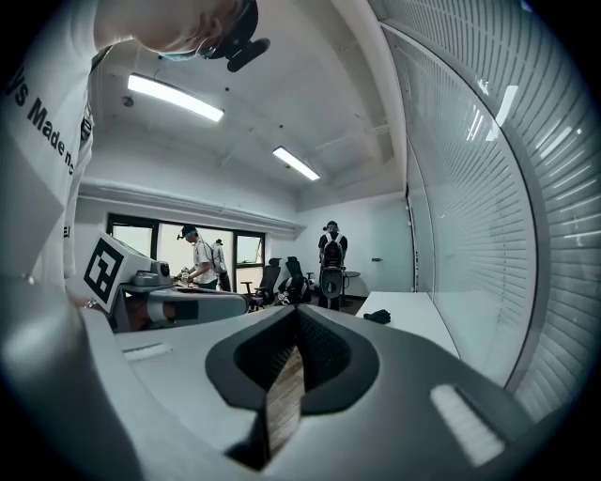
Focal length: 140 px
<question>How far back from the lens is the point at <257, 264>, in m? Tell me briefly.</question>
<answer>Roughly 3.69 m from the viewpoint.</answer>
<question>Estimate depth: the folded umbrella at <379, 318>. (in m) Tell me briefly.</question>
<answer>The folded umbrella at <379, 318> sits about 0.76 m away.</answer>
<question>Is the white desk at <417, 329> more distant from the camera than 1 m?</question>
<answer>nope</answer>
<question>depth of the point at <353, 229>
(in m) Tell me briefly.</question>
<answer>3.33 m from the camera.</answer>
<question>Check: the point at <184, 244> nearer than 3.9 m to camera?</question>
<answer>yep</answer>
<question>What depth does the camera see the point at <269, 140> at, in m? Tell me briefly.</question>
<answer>It's roughly 2.34 m from the lens.</answer>
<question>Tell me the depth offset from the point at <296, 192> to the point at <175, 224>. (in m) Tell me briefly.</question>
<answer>My estimate is -2.27 m.</answer>
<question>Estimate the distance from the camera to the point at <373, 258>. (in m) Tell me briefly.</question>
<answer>It's about 2.91 m away.</answer>
